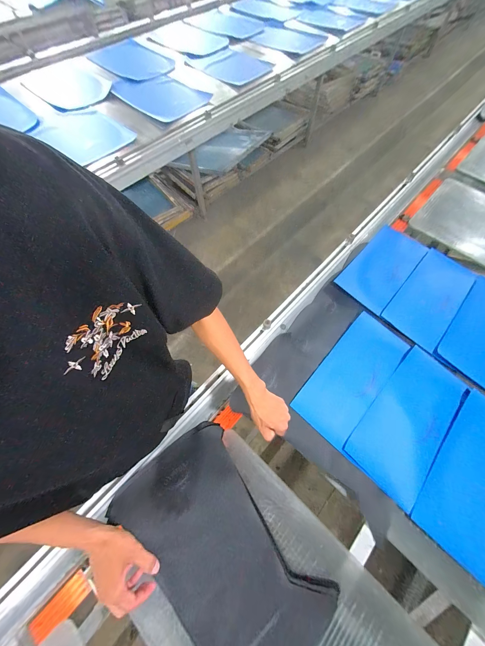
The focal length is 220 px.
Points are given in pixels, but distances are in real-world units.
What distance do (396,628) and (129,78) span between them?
2.702 metres

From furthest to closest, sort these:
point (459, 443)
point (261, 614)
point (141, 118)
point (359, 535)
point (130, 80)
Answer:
point (130, 80) > point (141, 118) > point (459, 443) > point (359, 535) > point (261, 614)

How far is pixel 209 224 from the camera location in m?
2.014

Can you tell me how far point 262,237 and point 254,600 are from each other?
213.6 cm

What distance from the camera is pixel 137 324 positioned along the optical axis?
27.0 cm

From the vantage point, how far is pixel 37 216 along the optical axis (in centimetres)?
20.0

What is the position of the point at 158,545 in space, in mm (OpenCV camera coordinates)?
(-192, 511, 510)

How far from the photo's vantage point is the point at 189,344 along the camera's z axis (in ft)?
5.101

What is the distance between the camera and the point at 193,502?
0.548 m

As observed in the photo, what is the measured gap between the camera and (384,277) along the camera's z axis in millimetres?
816

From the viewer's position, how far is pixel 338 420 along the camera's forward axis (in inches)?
24.09

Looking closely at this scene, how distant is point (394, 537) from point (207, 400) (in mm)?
539

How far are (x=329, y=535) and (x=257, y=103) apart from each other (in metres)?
2.009

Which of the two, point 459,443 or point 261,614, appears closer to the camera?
point 261,614

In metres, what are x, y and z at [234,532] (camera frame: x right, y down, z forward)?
(-0.020, 0.494, 0.521)

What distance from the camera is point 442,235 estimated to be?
0.898 m

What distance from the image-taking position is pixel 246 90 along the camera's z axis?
4.548 feet

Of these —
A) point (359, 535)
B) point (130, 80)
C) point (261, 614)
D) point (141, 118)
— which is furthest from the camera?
point (130, 80)

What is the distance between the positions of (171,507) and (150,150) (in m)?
1.522

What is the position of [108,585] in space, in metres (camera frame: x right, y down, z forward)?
(-0.218, 0.428, 0.361)

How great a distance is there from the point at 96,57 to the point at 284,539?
9.330 feet

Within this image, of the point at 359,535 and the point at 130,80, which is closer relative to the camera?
the point at 359,535
